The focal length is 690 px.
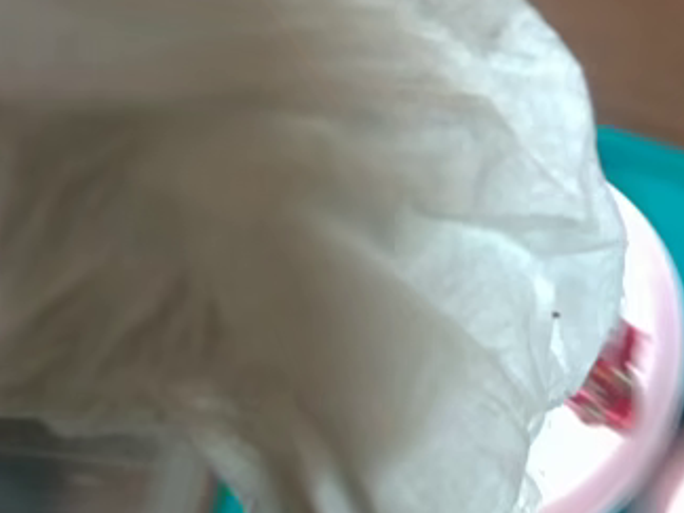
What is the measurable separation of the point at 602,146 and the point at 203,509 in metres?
0.249

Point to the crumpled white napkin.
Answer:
(292,195)

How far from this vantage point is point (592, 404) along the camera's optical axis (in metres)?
0.318

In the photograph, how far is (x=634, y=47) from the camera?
1.074ft

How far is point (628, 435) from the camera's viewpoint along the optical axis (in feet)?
1.059

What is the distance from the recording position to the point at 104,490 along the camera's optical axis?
30.7cm

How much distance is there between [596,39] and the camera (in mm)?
324

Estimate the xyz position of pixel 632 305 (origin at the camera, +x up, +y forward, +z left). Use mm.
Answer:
(-23, 320, -140)

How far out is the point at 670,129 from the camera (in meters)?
0.334

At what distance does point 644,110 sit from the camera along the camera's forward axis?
331 millimetres

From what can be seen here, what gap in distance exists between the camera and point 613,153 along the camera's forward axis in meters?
0.321

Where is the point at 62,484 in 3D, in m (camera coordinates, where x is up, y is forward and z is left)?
(-0.096, 0.302, 0.117)
